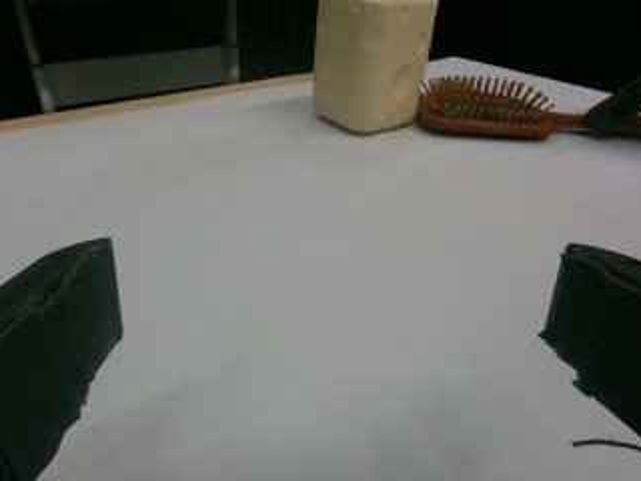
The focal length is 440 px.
Depth estimate for the spot at pixel (61,95), please. Reply in plain English. Answer: 152.4 centimetres.
Depth estimate for the spot at pixel (171,399), please. Reply in plain English. Answer: 16.5 centimetres.
Depth estimate for the spot at pixel (489,263), please. Reply in plain English. Answer: 25.6 centimetres.
Depth estimate for the spot at pixel (291,333), please. Reply in plain English. Answer: 19.9 centimetres.
Depth estimate for the spot at pixel (259,55), please. Reply in plain English. Answer: 201.8 centimetres.
